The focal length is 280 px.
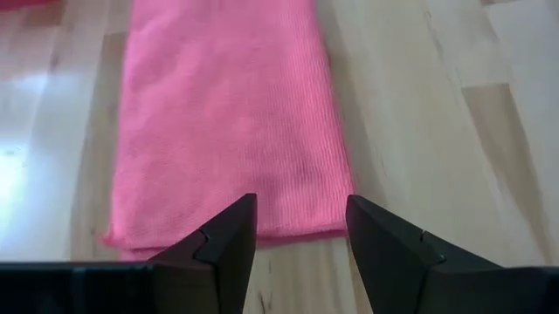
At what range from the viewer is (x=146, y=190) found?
176 millimetres

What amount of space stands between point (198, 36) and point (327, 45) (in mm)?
99

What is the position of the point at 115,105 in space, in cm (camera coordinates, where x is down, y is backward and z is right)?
(-4.1, -21.6, -12.7)

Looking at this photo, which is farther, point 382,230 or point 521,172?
point 521,172

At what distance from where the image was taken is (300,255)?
0.540ft

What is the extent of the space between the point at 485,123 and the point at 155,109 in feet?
0.728

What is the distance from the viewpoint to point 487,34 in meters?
0.207

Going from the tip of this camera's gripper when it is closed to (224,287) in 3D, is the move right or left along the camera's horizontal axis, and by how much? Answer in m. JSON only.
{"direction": "left", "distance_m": 0.023}

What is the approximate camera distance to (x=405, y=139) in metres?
0.184

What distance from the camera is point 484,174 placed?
0.563 feet

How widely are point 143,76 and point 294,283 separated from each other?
177 millimetres

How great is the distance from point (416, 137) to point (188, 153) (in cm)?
14.9

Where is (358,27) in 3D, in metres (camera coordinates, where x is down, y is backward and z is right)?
(-0.104, -0.221, 0.060)

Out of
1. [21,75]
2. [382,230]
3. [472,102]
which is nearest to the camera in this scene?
[382,230]

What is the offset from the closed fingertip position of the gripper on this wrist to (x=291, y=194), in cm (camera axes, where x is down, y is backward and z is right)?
(0.2, -5.6, -0.4)

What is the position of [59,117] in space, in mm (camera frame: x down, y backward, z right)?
(-33, -217, -172)

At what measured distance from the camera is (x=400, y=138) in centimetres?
18.5

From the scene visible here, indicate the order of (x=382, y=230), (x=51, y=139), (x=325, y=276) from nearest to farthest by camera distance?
(x=382, y=230)
(x=325, y=276)
(x=51, y=139)

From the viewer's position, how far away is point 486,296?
4.4cm

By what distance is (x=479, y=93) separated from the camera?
191mm

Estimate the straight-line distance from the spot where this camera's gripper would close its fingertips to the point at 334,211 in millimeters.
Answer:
53

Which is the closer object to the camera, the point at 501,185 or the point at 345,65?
the point at 501,185

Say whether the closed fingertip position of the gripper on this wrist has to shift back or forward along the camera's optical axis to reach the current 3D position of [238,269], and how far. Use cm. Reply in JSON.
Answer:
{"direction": "back", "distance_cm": 3.4}

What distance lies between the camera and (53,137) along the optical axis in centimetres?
21.1

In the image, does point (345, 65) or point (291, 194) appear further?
point (345, 65)

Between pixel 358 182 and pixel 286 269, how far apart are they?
0.225ft

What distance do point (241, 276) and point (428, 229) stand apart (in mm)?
128
